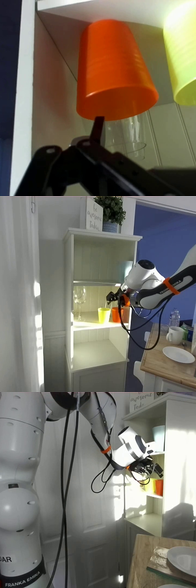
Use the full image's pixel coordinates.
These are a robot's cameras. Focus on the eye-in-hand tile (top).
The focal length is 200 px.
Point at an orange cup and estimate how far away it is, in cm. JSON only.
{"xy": [114, 60], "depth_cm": 16.7}
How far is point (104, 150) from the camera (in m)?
0.106
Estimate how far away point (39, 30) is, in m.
0.181
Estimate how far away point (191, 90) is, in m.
0.204
